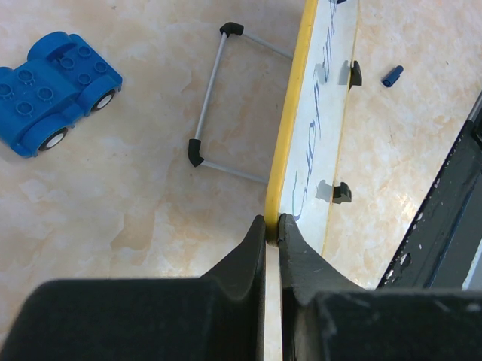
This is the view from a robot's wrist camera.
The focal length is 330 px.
Input: Relative to the TCP, is the blue toy car off to the right? Yes or no?
Output: No
Input: From the fingertips, how far forward (along the gripper axis) is the blue toy car? Report lengths in inches.
Output: ~3.9 in
